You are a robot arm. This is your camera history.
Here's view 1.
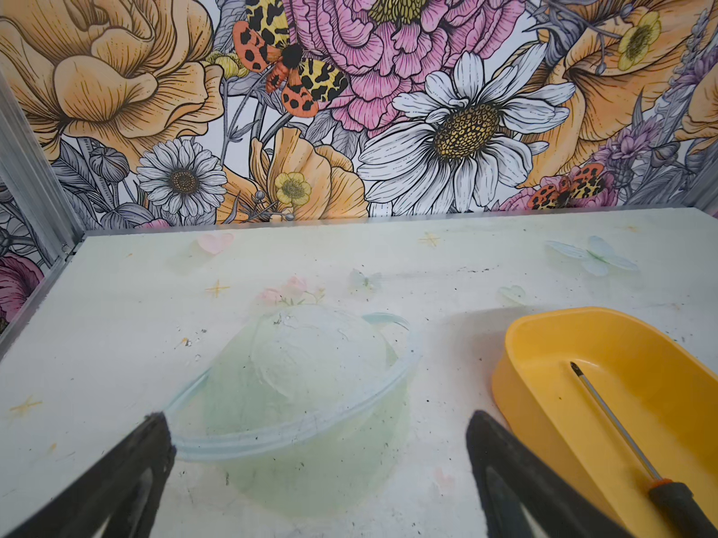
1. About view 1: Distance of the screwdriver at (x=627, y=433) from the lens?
Maybe 11.9 in.
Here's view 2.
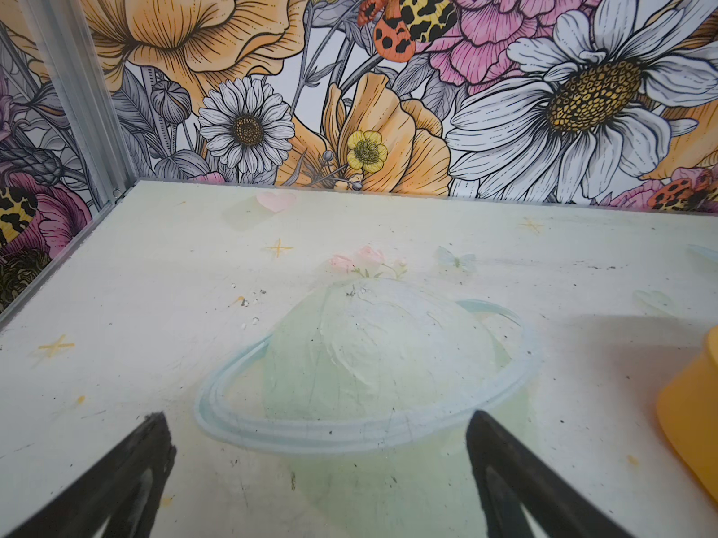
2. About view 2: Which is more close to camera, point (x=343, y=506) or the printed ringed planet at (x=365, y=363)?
That would be point (x=343, y=506).
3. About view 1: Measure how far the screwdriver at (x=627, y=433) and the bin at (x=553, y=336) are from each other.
Just about 3.4 in.
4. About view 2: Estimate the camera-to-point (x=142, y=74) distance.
It's 13.4 in away.
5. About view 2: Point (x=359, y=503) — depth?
Looks like 6.8 in.
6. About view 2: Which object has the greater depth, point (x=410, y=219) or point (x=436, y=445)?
I'd go with point (x=410, y=219).
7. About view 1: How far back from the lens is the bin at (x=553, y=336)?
That's 13.1 in.
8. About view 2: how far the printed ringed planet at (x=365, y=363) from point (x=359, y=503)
Approximately 3.3 in.
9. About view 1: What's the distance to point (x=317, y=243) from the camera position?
Depth: 18.1 in.
